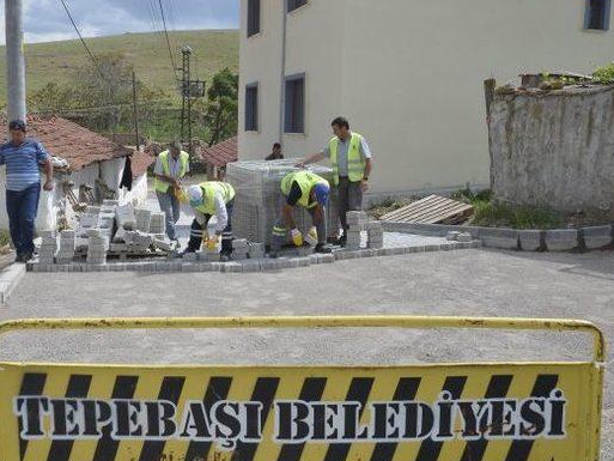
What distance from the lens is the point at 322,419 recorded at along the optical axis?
2930 mm

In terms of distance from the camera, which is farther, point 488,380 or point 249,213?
point 249,213

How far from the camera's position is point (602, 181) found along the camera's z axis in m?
10.2

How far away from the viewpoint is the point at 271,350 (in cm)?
556

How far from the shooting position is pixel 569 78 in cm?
1161

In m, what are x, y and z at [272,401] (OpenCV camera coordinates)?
(-0.15, 0.72, 2.91)

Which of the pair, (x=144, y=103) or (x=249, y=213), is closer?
(x=249, y=213)

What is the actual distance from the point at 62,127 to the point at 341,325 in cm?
1884

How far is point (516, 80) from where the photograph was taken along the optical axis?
15327 mm

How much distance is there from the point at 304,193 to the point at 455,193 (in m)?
6.17

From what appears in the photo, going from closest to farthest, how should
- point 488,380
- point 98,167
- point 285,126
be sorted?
point 488,380 → point 285,126 → point 98,167

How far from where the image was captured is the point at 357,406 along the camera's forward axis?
2.93 meters

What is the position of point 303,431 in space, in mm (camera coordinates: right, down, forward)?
(-16, 857, 2937)

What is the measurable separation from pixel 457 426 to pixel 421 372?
0.29 metres

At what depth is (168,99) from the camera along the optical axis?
64317 millimetres

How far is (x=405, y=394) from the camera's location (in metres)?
2.93

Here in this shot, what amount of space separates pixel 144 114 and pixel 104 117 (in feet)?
17.7

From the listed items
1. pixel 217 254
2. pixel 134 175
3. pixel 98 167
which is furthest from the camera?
pixel 134 175

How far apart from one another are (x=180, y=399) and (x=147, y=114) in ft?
186

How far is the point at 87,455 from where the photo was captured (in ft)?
9.46

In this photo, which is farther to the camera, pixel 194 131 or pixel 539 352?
pixel 194 131

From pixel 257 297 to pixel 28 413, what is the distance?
4700mm

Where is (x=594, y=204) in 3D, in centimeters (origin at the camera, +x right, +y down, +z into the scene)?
(426, -39, 1034)
